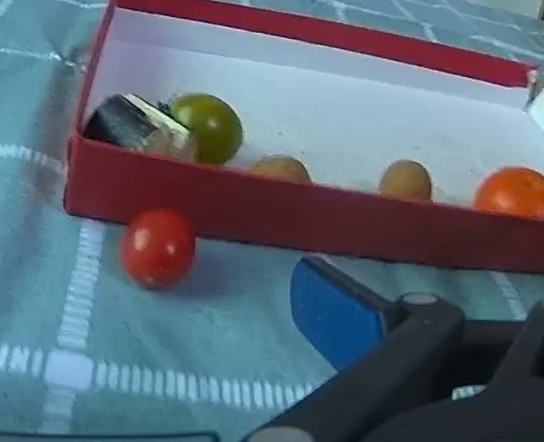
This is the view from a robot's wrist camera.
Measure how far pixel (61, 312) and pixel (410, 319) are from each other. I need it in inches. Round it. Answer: 5
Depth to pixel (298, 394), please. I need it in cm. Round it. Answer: 19
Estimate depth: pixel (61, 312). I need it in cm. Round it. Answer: 19
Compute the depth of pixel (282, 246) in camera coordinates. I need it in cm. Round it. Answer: 25
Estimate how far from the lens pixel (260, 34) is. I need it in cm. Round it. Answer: 39
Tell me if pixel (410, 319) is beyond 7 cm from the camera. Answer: yes
